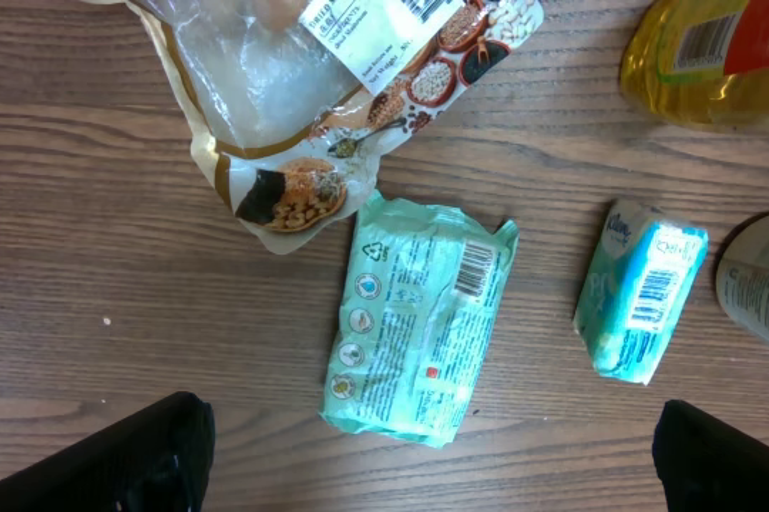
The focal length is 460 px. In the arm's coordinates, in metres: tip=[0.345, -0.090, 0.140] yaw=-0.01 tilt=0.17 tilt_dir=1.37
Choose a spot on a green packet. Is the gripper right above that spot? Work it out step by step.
Green packet: at (430, 263)
Spot straight below the gripper: (419, 252)
Offset right in the image ≈ 0.005 m
Offset up in the image ≈ -0.005 m
Image right, in the arm's axes = (cos(yaw), sin(yaw)) = (cos(-0.01), sin(-0.01)) = (1.000, -0.010)
Image up, in the arm's axes = (-sin(yaw), cos(yaw)) = (0.010, 1.000)
Move = offset right × image right + offset up × image up = 0.005 × (1.000, -0.010) + (-0.005) × (0.010, 1.000) = (0.005, -0.005) m
Goal = tip + move = (0.345, -0.090) + (0.005, -0.005) = (0.350, -0.095) m
Distance to move = √(0.005² + (-0.005)²) = 0.007 m
Lined up (within 0.02 m)? 0.007 < 0.02, so yes
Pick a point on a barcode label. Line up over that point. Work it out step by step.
Barcode label: at (477, 260)
Spot straight below the gripper: (419, 252)
Offset right in the image ≈ 0.027 m
Offset up in the image ≈ -0.004 m
Image right, in the arm's axes = (cos(yaw), sin(yaw)) = (cos(-0.01), sin(-0.01)) = (1.000, -0.010)
Image up, in the arm's axes = (-sin(yaw), cos(yaw)) = (0.010, 1.000)
Move = offset right × image right + offset up × image up = 0.027 × (1.000, -0.010) + (-0.004) × (0.010, 1.000) = (0.027, -0.004) m
Goal = tip + move = (0.345, -0.090) + (0.027, -0.004) = (0.372, -0.094) m
Distance to move = √(0.027² + (-0.004)²) = 0.027 m
Already lined up (within 0.02 m)? 0.027 ≥ 0.02, so no
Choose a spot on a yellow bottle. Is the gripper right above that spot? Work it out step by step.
Yellow bottle: at (739, 64)
Spot straight below the gripper: (419, 252)
Offset right in the image ≈ 0.094 m
Offset up in the image ≈ 0.077 m
Image right, in the arm's axes = (cos(yaw), sin(yaw)) = (cos(-0.01), sin(-0.01)) = (1.000, -0.010)
Image up, in the arm's axes = (-sin(yaw), cos(yaw)) = (0.010, 1.000)
Move = offset right × image right + offset up × image up = 0.094 × (1.000, -0.010) + 0.077 × (0.010, 1.000) = (0.095, 0.076) m
Goal = tip + move = (0.345, -0.090) + (0.095, 0.076) = (0.440, -0.014) m
Distance to move = √(0.095² + 0.076²) = 0.122 m
Lined up (within 0.02 m)? 0.122 ≥ 0.02, so no
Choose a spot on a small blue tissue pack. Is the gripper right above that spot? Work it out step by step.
Small blue tissue pack: at (651, 248)
Spot straight below the gripper: (419, 252)
Offset right in the image ≈ 0.094 m
Offset up in the image ≈ 0.011 m
Image right, in the arm's axes = (cos(yaw), sin(yaw)) = (cos(-0.01), sin(-0.01)) = (1.000, -0.010)
Image up, in the arm's axes = (-sin(yaw), cos(yaw)) = (0.010, 1.000)
Move = offset right × image right + offset up × image up = 0.094 × (1.000, -0.010) + 0.011 × (0.010, 1.000) = (0.094, 0.010) m
Goal = tip + move = (0.345, -0.090) + (0.094, 0.010) = (0.439, -0.080) m
Distance to move = √(0.094² + 0.010²) = 0.095 m
Lined up (within 0.02 m)? 0.095 ≥ 0.02, so no
